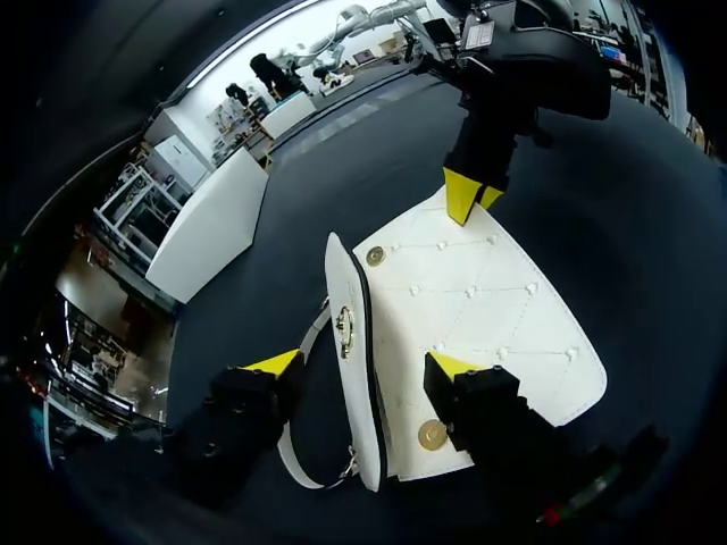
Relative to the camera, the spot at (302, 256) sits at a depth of fourteen inches.
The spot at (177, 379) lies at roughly fourteen inches from the camera.
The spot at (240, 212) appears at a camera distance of nineteen inches.
